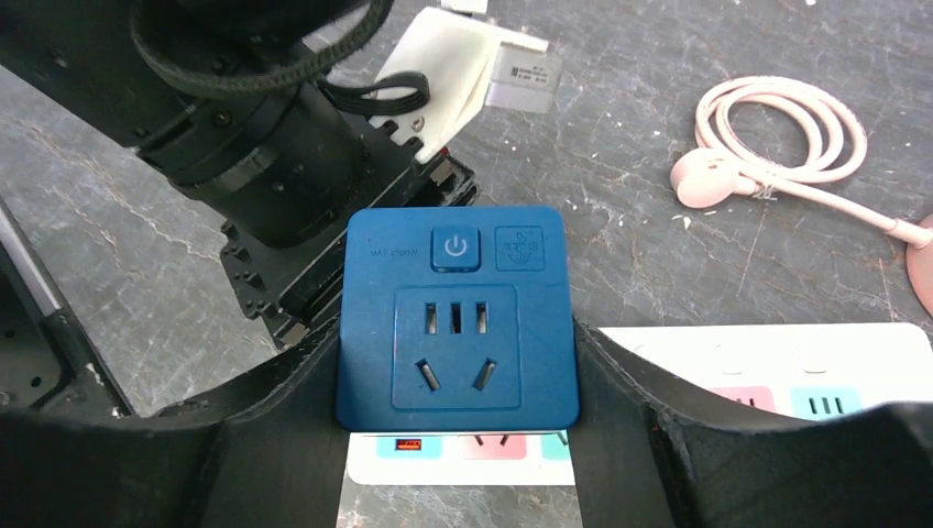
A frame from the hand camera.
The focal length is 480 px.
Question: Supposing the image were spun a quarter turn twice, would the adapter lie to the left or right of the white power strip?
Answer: right

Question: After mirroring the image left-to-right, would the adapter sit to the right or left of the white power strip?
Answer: right

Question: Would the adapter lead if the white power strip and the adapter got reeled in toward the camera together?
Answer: yes

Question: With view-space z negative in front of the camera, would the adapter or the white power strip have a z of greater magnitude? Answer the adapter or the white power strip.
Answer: the white power strip

